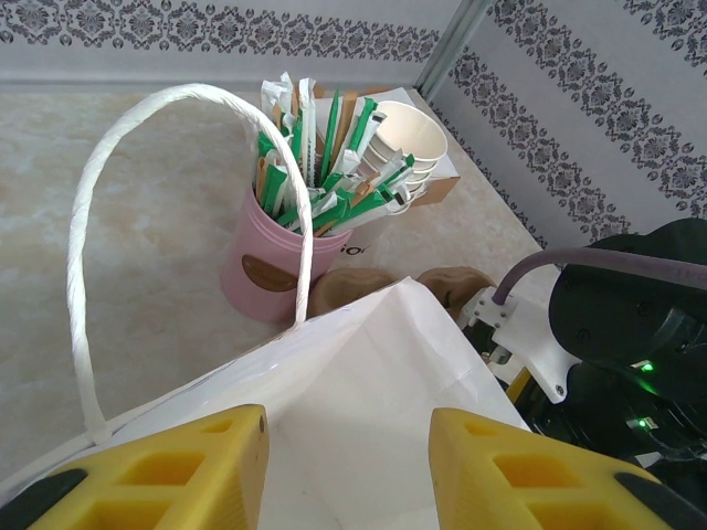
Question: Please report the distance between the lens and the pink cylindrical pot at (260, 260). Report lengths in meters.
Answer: about 0.392 m

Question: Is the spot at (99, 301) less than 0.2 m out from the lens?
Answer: no

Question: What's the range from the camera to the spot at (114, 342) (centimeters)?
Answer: about 40.3 cm

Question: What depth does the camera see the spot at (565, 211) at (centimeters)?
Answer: about 77.1 cm

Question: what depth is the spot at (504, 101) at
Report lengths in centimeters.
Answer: about 81.8 cm

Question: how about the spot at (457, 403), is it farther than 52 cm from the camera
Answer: no

